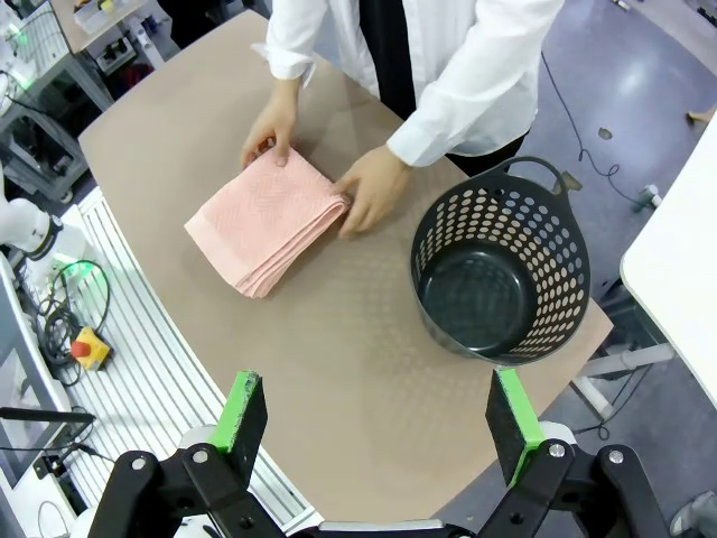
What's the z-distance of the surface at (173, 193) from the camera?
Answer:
77.6 cm
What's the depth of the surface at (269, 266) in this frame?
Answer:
65.2 cm
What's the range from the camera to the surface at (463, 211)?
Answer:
57.1 cm
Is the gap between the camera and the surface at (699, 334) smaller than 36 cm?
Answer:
No
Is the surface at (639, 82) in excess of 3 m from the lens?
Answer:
No
